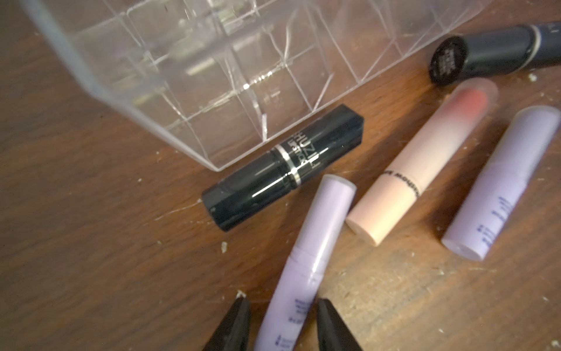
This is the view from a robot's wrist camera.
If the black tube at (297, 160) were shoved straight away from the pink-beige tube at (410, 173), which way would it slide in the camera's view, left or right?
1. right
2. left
2
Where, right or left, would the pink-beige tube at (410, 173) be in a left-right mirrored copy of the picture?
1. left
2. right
1
